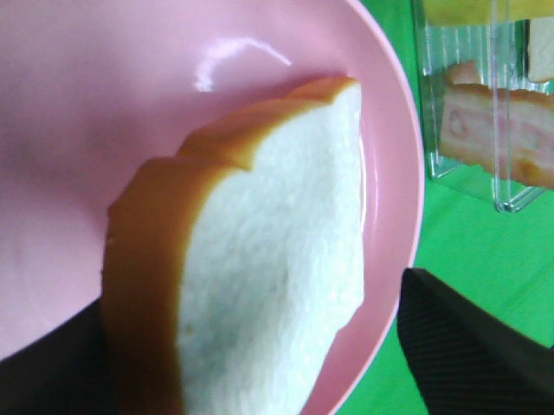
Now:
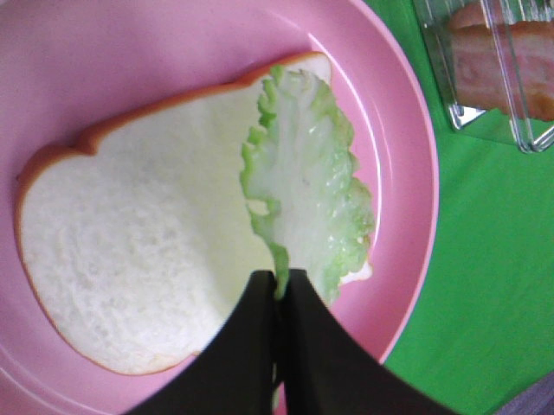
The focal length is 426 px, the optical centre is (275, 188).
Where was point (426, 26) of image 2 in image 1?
[425, 74]
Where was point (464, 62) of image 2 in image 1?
[456, 116]
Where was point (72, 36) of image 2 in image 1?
[85, 14]
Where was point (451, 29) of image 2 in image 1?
[449, 83]
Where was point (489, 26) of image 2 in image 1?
[491, 88]
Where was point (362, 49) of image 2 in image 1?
[374, 87]
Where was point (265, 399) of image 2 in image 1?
on the gripper
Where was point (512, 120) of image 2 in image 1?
[494, 179]
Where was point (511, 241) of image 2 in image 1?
[461, 291]
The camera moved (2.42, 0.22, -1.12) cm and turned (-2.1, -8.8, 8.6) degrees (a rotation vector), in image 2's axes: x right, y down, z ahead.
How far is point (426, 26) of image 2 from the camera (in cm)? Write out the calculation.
Same point in image 1: (425, 74)
Lens distortion: small
With the camera's turn undone = (425, 74) rotated by (2.1, 8.8, -8.6) degrees = (483, 21)
Disparity in x = 483 - 426 = 57 px
Pixels from centre = 483 - 275 = 208 px
Depth = (focal length * move right - pixels from centre * move ahead) / disparity = (426 * 2.42 - 208 * (-1.12)) / 57 = (1030.92 - (-232.96)) / 57 = 1263.88 / 57 = 22.2 cm
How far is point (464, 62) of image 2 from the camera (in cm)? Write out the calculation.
Same point in image 1: (456, 116)
Lens distortion: small
With the camera's turn undone = (456, 116) rotated by (2.1, 8.8, -8.6) degrees = (525, 59)
Disparity in x = 525 - 464 = 61 px
Pixels from centre = 525 - 275 = 250 px
Depth = (focal length * move right - pixels from centre * move ahead) / disparity = (426 * 2.42 - 250 * (-1.12)) / 61 = (1030.92 - (-280)) / 61 = 1310.92 / 61 = 21.5 cm
